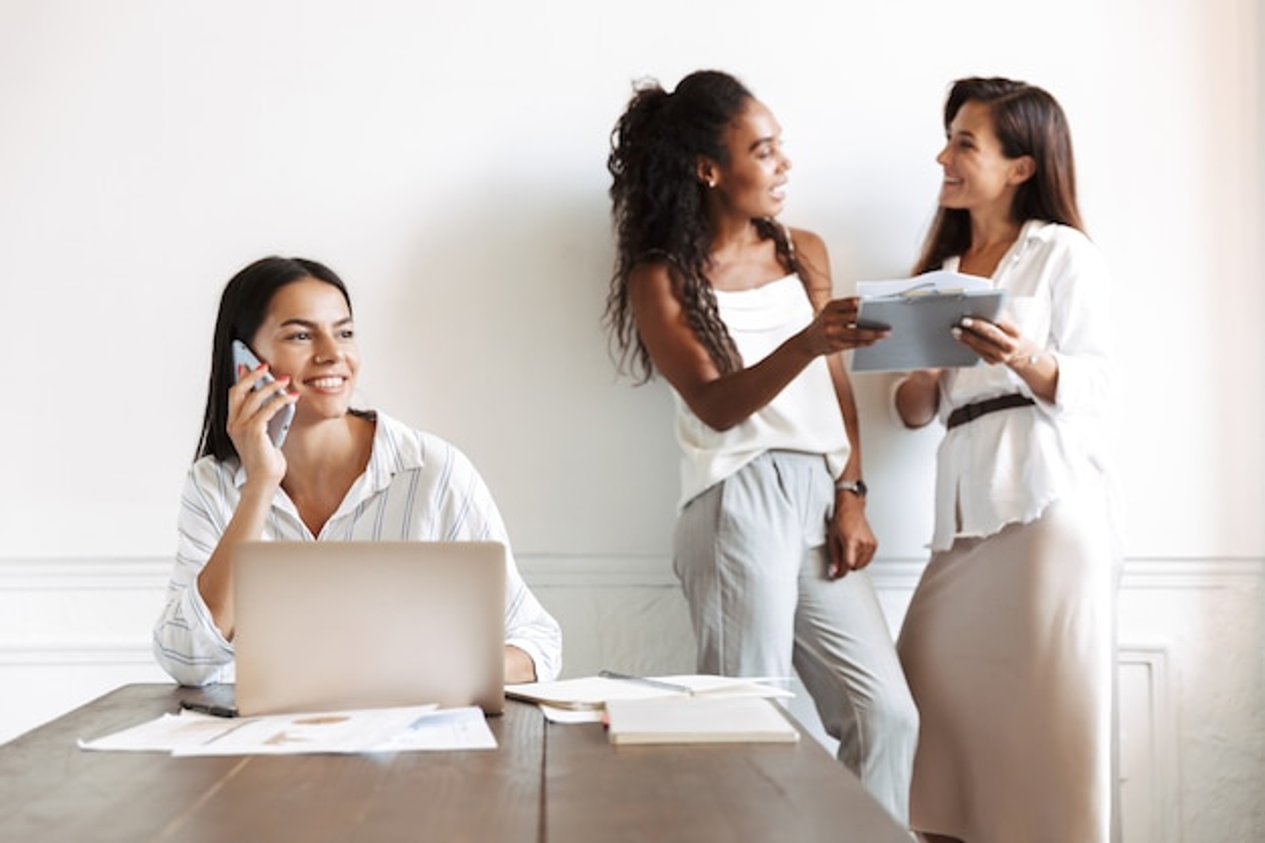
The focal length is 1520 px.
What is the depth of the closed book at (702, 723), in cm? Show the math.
Opposite edges: (607, 726), (792, 723)
Physical size across the line of sight ≈ 20.3 cm
Size in pixels = sqrt((792 - 607)^2 + (726 - 723)^2) = 185 px
Distance from the camera = focal length * physical size / size in pixels = 1520 * 20.3 / 185 = 166.8 cm
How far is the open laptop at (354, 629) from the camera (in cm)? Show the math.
Opposite edges: (233, 629), (504, 625)
Physical size across the line of sight ≈ 31.3 cm
Size in pixels = sqrt((504 - 233)^2 + (629 - 625)^2) = 271 px
Distance from the camera = focal length * physical size / size in pixels = 1520 * 31.3 / 271 = 175.6 cm
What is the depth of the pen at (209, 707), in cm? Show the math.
Opposite edges: (180, 700), (238, 712)
Physical size across the line of sight ≈ 7.2 cm
Size in pixels = sqrt((238 - 180)^2 + (712 - 700)^2) = 59 px
Distance from the camera = focal length * physical size / size in pixels = 1520 * 7.2 / 59 = 185.5 cm
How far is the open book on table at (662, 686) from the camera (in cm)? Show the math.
Opposite edges: (504, 695), (788, 680)
Physical size across the line of sight ≈ 35.7 cm
Size in pixels = sqrt((788 - 504)^2 + (695 - 680)^2) = 284 px
Distance from the camera = focal length * physical size / size in pixels = 1520 * 35.7 / 284 = 191.1 cm
